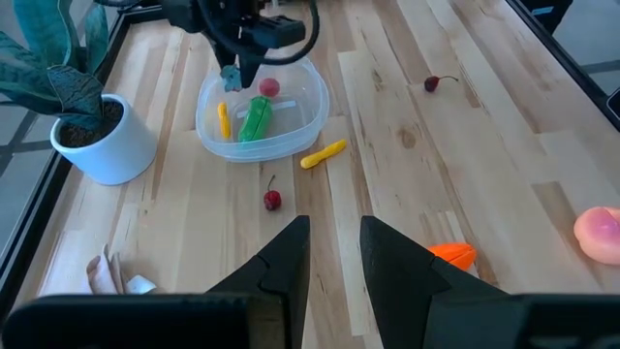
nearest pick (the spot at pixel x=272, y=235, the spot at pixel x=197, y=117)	The spot at pixel x=272, y=235.
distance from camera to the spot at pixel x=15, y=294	35.0 centimetres.
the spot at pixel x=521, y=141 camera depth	39.1 centimetres.
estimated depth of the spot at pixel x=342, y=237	34.6 centimetres.
